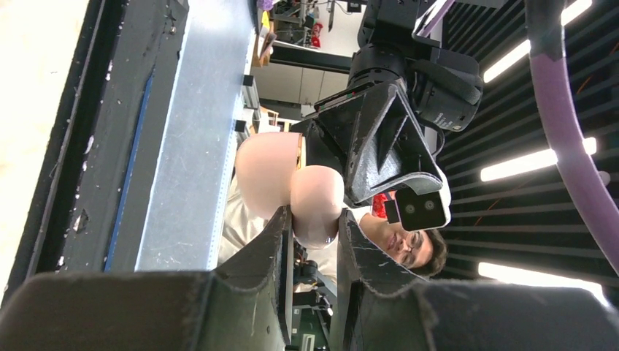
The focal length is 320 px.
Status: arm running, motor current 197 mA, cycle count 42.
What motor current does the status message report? 197 mA
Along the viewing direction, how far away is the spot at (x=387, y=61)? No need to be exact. 28 centimeters
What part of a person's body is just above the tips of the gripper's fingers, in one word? Fingertips
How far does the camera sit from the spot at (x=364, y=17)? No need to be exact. 32 centimeters
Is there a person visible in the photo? Yes, in the background.
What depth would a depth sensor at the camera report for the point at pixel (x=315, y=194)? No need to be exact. 12 centimeters
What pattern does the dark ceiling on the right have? It has rows of dark parallel slats.
